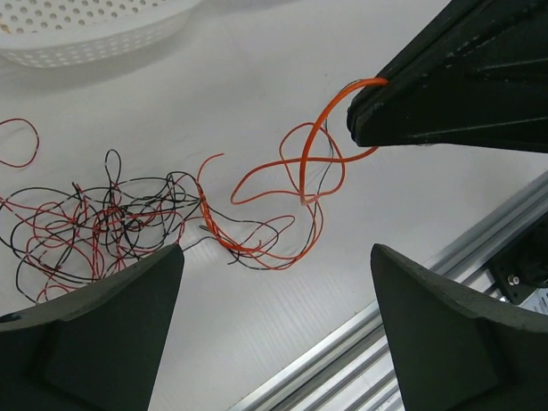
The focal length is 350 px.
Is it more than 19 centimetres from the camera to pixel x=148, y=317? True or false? False.
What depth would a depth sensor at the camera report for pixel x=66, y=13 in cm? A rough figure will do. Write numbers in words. Thirty-four centimetres.
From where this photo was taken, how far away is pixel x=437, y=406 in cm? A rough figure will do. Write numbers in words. Nine centimetres.
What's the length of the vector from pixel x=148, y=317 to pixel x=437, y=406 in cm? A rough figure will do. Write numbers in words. Nine centimetres.
